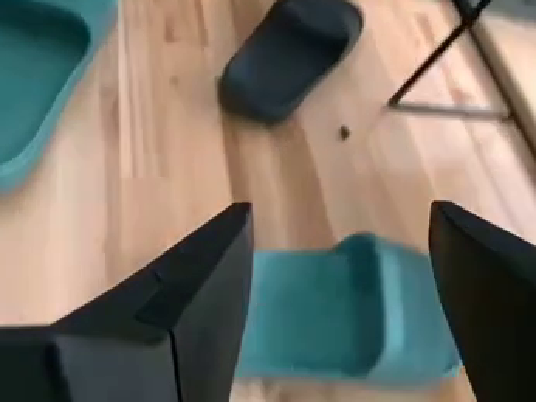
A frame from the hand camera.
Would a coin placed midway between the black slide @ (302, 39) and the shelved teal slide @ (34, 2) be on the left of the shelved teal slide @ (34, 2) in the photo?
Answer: no
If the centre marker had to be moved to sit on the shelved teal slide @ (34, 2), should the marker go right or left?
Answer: left
